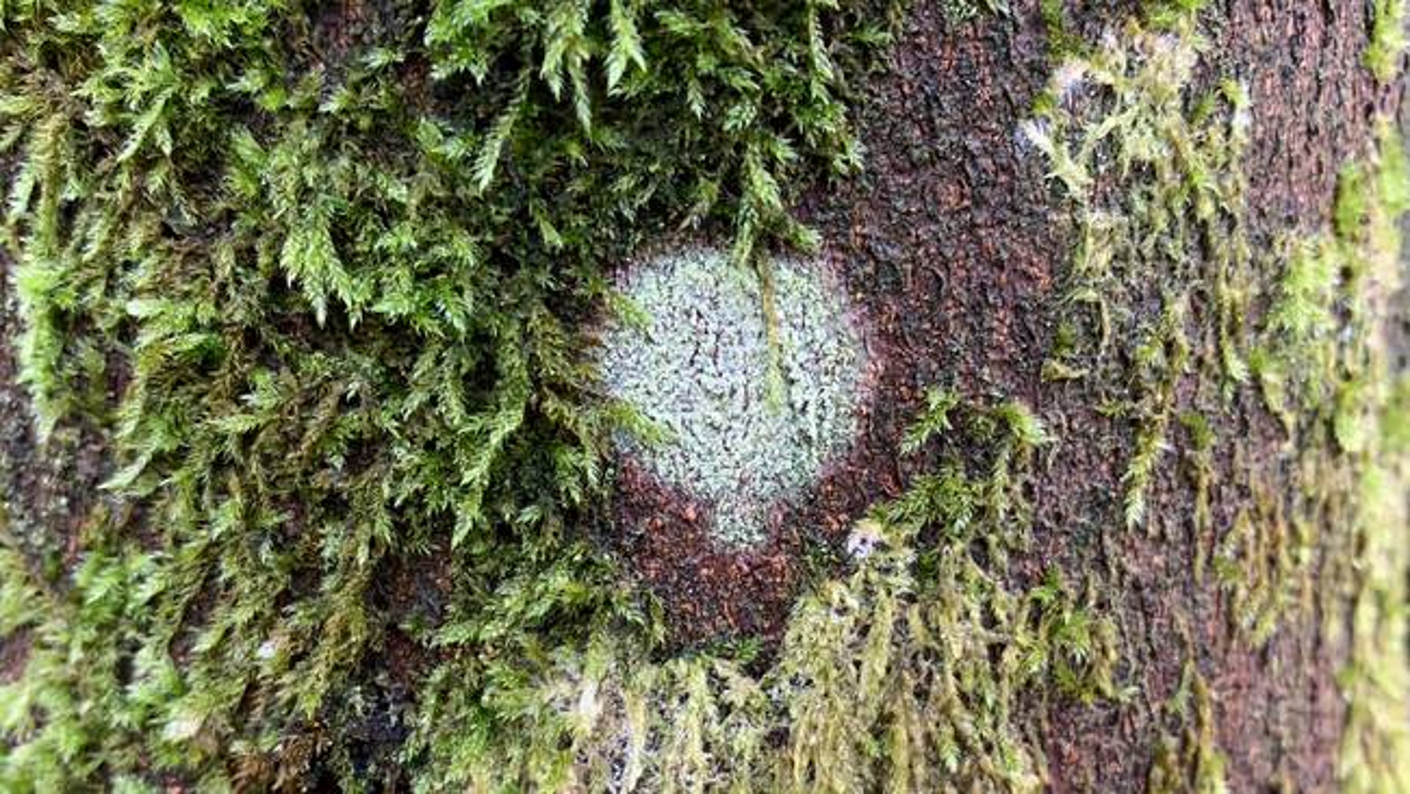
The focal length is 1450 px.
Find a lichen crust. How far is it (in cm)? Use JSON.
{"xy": [736, 380], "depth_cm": 20.1}
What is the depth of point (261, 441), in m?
0.203
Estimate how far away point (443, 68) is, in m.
0.190
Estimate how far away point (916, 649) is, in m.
0.208
